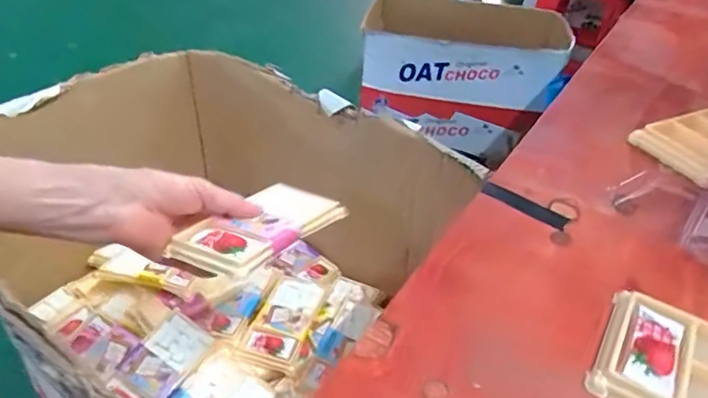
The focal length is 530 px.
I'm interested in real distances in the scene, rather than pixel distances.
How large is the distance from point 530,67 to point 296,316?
1001 millimetres

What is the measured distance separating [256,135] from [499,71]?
858mm

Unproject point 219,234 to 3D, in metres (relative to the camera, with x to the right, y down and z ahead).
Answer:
(-0.101, 0.027, 0.399)

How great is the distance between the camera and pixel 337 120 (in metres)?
0.68

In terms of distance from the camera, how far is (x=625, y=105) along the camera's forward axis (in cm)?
53.6

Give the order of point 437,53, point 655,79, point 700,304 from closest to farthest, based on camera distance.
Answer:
point 700,304 < point 655,79 < point 437,53

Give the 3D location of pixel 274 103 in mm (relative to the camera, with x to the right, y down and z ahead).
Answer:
(-112, -135, 740)

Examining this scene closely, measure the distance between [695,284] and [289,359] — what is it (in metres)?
0.43

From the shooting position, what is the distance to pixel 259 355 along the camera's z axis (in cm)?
63.2

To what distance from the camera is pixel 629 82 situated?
0.58 metres

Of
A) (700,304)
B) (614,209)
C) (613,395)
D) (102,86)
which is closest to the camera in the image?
(613,395)

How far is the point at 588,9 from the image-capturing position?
218.1cm

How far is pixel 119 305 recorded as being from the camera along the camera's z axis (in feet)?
2.33

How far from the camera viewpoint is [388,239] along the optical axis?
71.7cm

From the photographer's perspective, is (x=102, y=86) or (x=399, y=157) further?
(x=102, y=86)

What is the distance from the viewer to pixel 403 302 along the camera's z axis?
31.7 cm

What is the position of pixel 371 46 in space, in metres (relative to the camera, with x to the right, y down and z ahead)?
(0.050, -0.425, 1.447)

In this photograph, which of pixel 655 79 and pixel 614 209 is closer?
pixel 614 209

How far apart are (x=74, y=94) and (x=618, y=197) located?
0.78m

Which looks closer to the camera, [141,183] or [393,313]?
[393,313]

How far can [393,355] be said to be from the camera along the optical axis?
292 millimetres

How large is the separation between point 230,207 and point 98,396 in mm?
155

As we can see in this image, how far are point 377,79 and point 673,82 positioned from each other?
3.310ft
